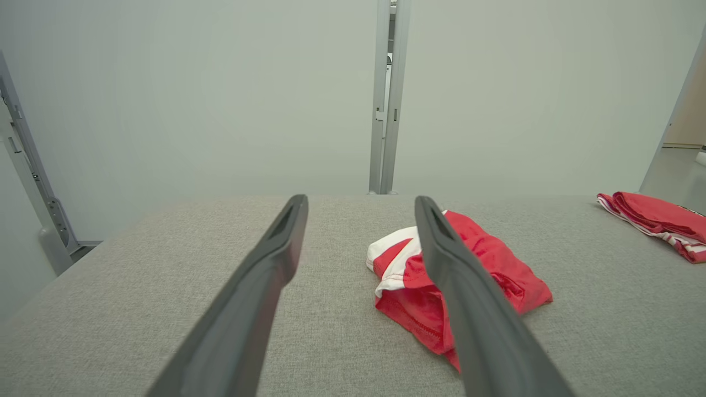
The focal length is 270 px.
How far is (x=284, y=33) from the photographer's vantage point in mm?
689

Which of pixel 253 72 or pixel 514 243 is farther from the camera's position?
pixel 253 72

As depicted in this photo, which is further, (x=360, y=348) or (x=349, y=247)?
(x=349, y=247)

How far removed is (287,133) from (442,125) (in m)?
0.464

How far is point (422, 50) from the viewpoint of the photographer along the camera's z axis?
726mm

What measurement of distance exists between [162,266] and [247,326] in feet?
1.174

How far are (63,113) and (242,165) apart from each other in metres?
0.521

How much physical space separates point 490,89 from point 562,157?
36.5cm

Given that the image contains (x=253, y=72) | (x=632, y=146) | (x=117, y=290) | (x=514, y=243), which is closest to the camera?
(x=117, y=290)

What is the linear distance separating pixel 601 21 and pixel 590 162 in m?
0.434

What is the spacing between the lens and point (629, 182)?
36.62 inches

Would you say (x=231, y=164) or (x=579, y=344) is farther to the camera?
(x=231, y=164)

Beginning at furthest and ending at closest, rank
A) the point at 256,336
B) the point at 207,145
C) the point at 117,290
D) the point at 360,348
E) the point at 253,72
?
the point at 207,145 > the point at 253,72 > the point at 117,290 > the point at 360,348 > the point at 256,336

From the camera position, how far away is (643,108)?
0.823 metres

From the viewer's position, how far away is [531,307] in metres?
0.256

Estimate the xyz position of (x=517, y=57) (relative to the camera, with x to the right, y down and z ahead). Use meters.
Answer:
(0.465, -0.370, 0.745)

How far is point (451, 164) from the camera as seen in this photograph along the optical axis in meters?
0.861

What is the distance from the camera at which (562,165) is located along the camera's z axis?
2.908 ft

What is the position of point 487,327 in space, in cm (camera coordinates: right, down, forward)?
(3.1, 3.2, 6.1)

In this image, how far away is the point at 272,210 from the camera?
469 millimetres

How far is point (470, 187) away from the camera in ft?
2.945

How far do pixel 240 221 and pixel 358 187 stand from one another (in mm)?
492

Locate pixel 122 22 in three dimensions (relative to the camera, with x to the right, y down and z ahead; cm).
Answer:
(-58.5, -42.2, 65.3)
